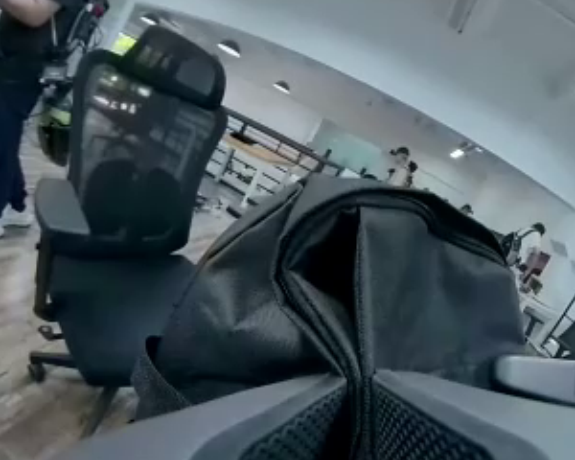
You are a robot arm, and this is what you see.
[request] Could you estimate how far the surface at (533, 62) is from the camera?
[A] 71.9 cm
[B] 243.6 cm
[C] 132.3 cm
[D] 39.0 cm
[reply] B
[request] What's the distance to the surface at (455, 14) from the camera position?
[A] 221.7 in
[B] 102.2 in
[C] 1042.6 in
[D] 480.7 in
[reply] B
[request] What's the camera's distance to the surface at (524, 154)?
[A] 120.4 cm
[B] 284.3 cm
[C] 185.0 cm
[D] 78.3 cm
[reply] B
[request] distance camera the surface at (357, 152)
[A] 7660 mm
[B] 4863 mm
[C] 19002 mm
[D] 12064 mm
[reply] B
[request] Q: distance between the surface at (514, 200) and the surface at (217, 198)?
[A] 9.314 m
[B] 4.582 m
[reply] B
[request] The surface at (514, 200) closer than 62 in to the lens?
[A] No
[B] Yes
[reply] A
